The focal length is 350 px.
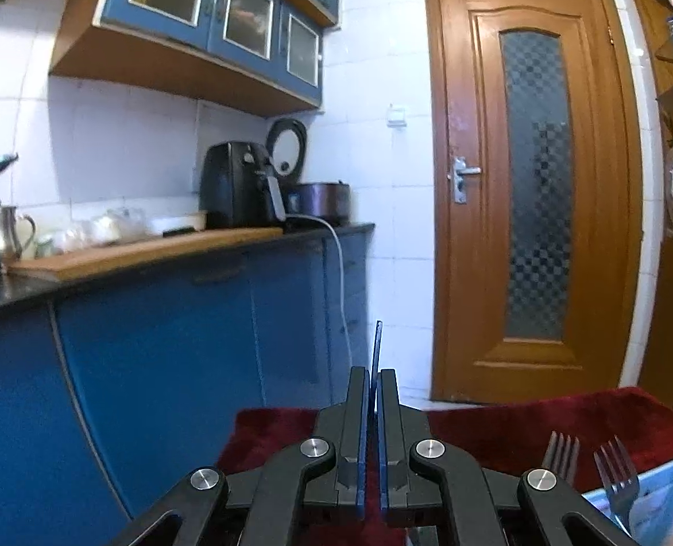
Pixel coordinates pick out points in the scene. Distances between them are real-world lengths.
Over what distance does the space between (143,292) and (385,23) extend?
1.468m

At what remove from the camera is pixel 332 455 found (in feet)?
0.245

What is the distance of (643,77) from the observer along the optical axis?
0.858 m

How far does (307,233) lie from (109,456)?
75.0 cm

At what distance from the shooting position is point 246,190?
1.048 metres

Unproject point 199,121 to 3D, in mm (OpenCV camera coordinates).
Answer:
(-541, -584, 1214)

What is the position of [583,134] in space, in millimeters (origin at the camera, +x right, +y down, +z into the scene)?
(929, -551, 1045)

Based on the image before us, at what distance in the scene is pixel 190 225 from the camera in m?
0.920

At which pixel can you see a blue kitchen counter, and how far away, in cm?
(165, 266), 57.4 cm

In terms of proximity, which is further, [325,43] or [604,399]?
[325,43]

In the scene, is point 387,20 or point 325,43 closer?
point 387,20

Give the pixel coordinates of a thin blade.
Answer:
(377, 344)

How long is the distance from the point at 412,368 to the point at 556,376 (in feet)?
2.119

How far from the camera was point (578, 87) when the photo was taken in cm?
100.9

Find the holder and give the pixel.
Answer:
(665, 490)

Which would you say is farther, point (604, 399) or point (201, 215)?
point (201, 215)

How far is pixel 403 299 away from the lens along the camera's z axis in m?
1.486

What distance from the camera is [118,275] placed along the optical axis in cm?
48.3

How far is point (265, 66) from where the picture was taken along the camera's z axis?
106.7cm

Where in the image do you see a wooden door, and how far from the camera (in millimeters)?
(535, 186), 1169 millimeters

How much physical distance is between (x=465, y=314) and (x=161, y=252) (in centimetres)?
116.1
